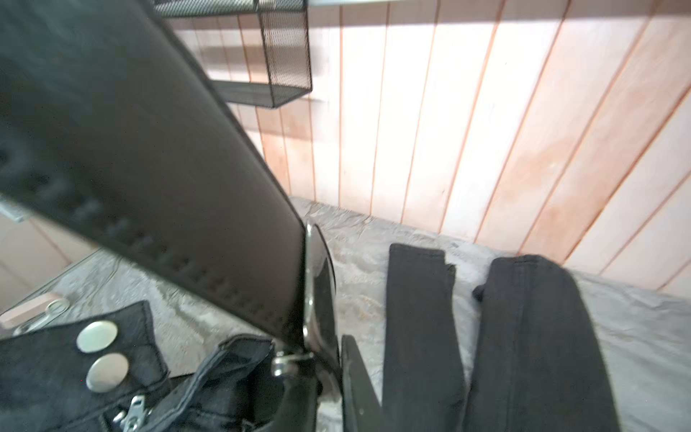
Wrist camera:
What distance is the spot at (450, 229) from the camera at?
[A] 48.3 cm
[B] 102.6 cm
A
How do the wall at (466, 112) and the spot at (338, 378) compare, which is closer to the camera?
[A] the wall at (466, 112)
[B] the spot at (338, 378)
B
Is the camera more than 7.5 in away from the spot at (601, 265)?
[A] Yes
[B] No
A
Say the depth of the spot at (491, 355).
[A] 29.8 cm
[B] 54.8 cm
A
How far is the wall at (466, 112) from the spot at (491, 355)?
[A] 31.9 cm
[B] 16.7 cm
A
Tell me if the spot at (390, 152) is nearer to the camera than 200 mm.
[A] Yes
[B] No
B
